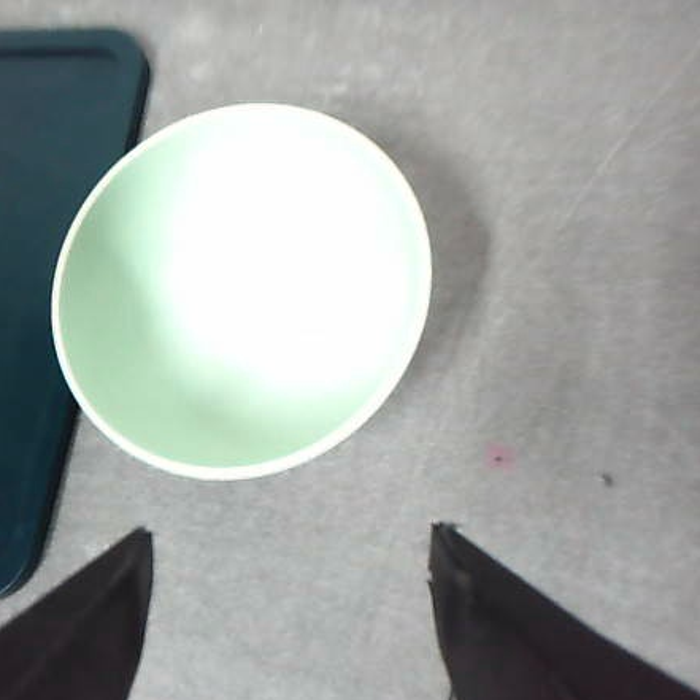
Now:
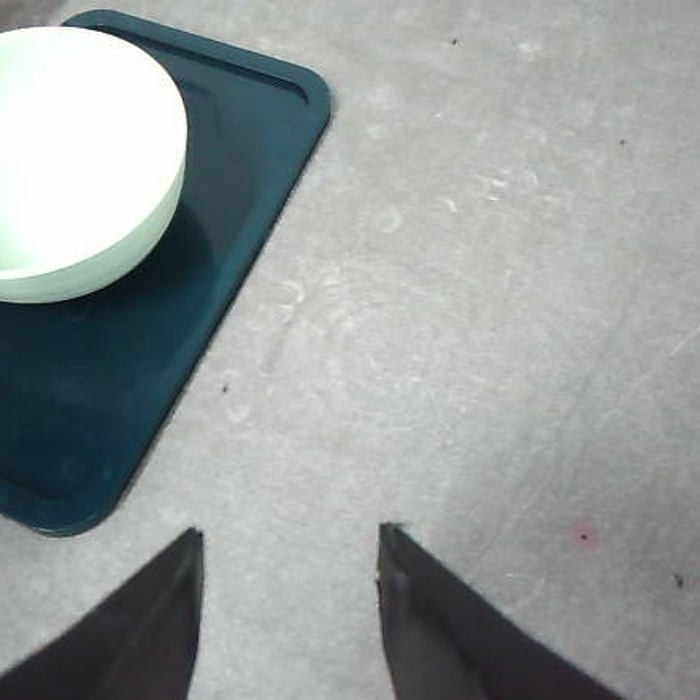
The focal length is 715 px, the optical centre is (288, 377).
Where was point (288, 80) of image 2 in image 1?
[95, 47]
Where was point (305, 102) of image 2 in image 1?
[117, 65]
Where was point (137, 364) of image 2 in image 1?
[25, 409]
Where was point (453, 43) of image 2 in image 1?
out of view
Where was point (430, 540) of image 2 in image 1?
[345, 506]
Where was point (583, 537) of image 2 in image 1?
[497, 459]
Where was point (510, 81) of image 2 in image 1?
out of view
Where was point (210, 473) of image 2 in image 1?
[120, 498]
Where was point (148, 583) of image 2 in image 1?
on the gripper
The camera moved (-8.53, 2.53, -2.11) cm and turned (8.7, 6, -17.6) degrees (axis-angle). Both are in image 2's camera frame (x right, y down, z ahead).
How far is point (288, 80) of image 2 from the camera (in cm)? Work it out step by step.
Same point in image 1: (95, 47)
Lens distortion: small
Without the rotation = (95, 47) rotated by (-8.7, -6, 17.6) degrees = (118, 112)
Disparity in x = 118 - 288 = -170 px
Pixels from centre = 118 - 288 = -170 px
Depth = (focal length * move right - pixels from centre * move ahead) / disparity = (715 * (-8.53) - (-170) * (-2.11)) / (-170) = (-6098.95 - 358.7) / (-170) = -6457.65 / (-170) = 38.0 cm
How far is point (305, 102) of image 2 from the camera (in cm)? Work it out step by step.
Same point in image 1: (117, 65)
Lens distortion: small
Without the rotation = (117, 65) rotated by (-8.7, -6, 17.6) degrees = (133, 134)
Disparity in x = 133 - 305 = -172 px
Pixels from centre = 133 - 288 = -155 px
Depth = (focal length * move right - pixels from centre * move ahead) / disparity = (715 * (-8.53) - (-155) * (-2.11)) / (-172) = (-6098.95 - 327.05) / (-172) = -6426 / (-172) = 37.4 cm
